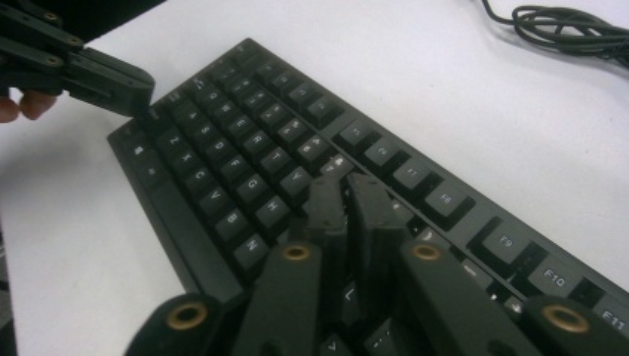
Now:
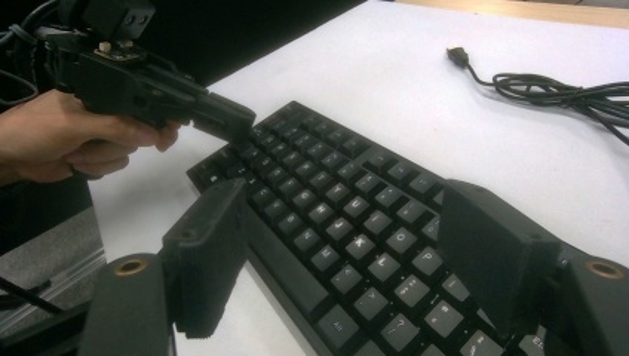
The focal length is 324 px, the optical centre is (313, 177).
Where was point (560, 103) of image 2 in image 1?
[600, 52]
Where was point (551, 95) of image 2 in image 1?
[589, 41]
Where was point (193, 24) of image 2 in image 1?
out of view
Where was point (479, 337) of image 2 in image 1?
out of view
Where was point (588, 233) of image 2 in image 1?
[626, 249]
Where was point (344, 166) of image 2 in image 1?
[308, 141]
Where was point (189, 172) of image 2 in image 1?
[110, 139]
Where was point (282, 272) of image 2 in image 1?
[217, 298]
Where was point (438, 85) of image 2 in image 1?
[438, 20]
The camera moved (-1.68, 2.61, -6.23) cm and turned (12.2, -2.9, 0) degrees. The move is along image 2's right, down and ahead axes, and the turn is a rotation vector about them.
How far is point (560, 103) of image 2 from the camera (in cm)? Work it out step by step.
Match in image 1: (600, 52)
Lens distortion: small
Without the rotation = (600, 52) rotated by (-12.2, 2.9, 0) degrees = (613, 122)
Shift in x = 613 - 560 = 53 px
Pixels from centre = 613 - 313 = 300 px
Depth = (focal length * move right - pixels from centre * move ahead) / shift = (324 * (-1.68) - 300 * (-6.23)) / 53 = (-544.32 - (-1869)) / 53 = 1324.68 / 53 = 25.0 cm
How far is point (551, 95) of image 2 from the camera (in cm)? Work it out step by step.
Match in image 1: (589, 41)
Lens distortion: small
Without the rotation = (589, 41) rotated by (-12.2, 2.9, 0) degrees = (599, 112)
Shift in x = 599 - 551 = 48 px
Pixels from centre = 599 - 313 = 286 px
Depth = (focal length * move right - pixels from centre * move ahead) / shift = (324 * (-1.68) - 286 * (-6.23)) / 48 = (-544.32 - (-1781.78)) / 48 = 1237.46 / 48 = 25.8 cm
